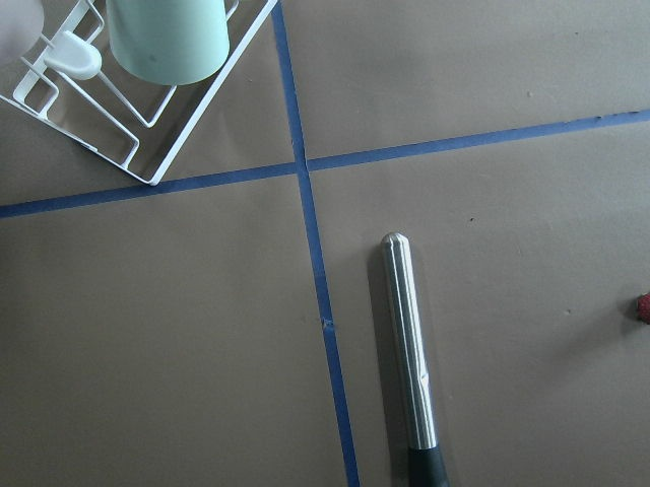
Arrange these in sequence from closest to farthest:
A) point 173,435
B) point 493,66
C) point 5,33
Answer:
point 5,33, point 173,435, point 493,66

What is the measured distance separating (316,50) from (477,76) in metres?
0.140

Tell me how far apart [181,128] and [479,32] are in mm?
267

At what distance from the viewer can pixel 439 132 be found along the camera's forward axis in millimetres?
402

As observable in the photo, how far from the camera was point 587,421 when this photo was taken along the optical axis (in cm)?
39.9

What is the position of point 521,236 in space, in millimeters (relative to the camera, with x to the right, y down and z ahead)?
(167, -8, 402)

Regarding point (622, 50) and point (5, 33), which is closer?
point (5, 33)

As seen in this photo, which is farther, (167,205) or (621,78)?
(621,78)

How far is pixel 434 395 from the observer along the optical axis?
1.288 feet

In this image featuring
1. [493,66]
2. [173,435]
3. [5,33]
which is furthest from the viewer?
[493,66]

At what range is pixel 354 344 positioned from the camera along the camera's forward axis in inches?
15.36

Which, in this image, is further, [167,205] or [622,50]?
[622,50]

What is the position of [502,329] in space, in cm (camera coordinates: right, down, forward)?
(14.9, 7.0, 39.8)

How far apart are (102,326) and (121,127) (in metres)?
0.159

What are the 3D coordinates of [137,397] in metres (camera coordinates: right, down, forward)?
(-0.151, 0.121, 0.378)

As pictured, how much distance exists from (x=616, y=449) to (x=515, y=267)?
0.585ft

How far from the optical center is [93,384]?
0.377 meters

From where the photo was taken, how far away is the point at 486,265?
39.9cm

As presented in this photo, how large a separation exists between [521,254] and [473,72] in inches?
6.34

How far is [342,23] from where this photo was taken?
0.400 meters

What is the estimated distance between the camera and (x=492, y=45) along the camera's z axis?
407mm

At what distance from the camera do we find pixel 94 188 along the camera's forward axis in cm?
38.3

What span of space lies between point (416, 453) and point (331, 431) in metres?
0.069
